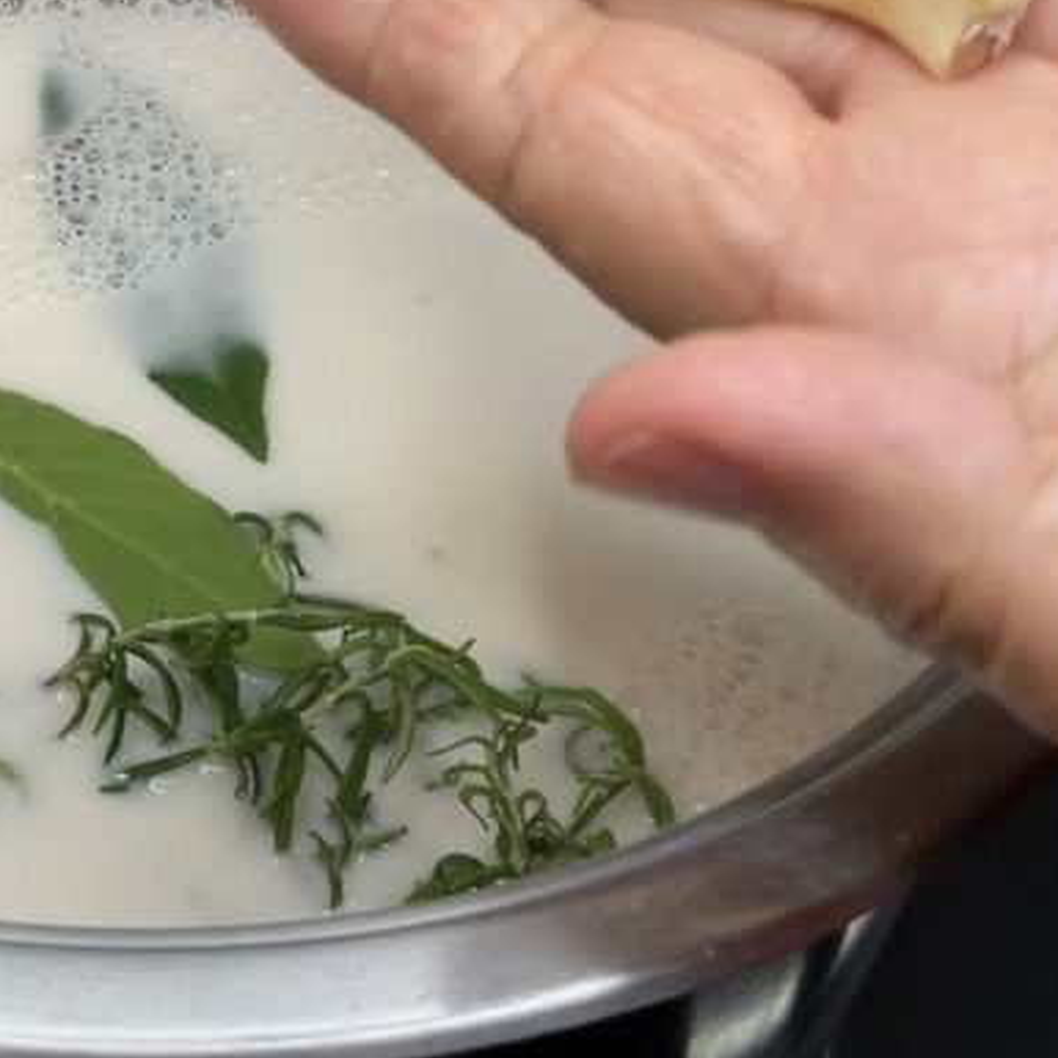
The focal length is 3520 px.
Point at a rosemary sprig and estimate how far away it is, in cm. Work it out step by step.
Pixel: (351, 731)
Endpoints: (70, 662), (673, 808)
Size in the image = sqrt((673 - 70)^2 + (808 - 662)^2) = 620 px
Actual size ≈ 6.9 cm
Distance from the camera = focal length * actual size / size in the image = 3520 * 6.9 / 620 = 39.2 cm
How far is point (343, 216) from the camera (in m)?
0.486
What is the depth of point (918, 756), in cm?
33.6
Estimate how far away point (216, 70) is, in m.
0.506
